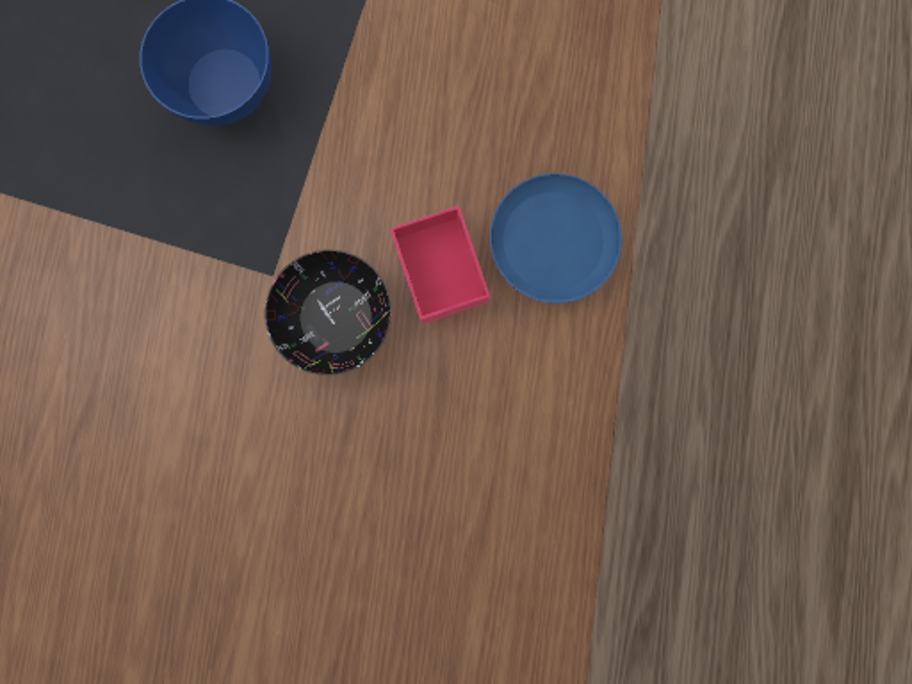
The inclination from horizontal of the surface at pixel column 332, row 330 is 0°.
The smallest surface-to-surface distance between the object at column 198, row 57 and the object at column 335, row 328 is 14.2 centimetres.
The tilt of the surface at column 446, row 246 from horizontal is 0°.
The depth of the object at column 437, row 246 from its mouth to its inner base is 3.3 centimetres.
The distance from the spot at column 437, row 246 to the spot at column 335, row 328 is 12.5 centimetres.
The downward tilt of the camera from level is 85°.
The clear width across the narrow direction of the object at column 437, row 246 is 6.1 centimetres.
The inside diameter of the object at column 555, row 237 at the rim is 12.1 centimetres.
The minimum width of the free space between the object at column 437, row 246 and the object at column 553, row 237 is 1.6 centimetres.
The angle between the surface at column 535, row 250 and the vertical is 90°.
